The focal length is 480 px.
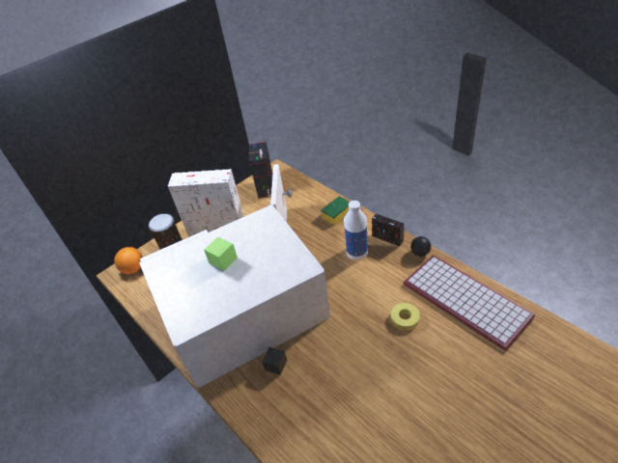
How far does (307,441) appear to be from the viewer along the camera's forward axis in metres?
1.030

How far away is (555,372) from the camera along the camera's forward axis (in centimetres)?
107.7

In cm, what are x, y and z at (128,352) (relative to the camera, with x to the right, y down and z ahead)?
(-85.7, 57.7, 229.5)

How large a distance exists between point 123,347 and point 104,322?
0.685ft

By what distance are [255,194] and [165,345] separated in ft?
1.996

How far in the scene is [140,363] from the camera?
224.6cm

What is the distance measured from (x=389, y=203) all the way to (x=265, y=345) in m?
1.814

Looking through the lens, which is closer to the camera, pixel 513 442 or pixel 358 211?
pixel 513 442

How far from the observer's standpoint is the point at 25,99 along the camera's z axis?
1266 mm

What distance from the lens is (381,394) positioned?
1.085 m

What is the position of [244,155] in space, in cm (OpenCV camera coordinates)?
(-25.3, -29.9, 190.3)

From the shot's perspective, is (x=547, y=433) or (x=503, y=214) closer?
(x=547, y=433)

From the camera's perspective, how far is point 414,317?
119.8 cm

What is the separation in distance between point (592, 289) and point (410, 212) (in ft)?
3.201

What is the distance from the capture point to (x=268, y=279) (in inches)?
44.20

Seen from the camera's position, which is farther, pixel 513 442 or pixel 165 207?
pixel 165 207

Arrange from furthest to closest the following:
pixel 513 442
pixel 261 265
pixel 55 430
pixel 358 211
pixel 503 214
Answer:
1. pixel 503 214
2. pixel 55 430
3. pixel 358 211
4. pixel 261 265
5. pixel 513 442

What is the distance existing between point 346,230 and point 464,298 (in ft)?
1.162

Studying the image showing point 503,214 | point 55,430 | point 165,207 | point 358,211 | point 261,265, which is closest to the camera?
point 261,265

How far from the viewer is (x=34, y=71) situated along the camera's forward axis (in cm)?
125.0

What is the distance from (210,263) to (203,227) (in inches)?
12.99

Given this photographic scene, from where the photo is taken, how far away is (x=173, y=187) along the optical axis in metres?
1.373

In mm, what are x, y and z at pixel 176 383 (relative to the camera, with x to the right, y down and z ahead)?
(-592, 678, 2151)
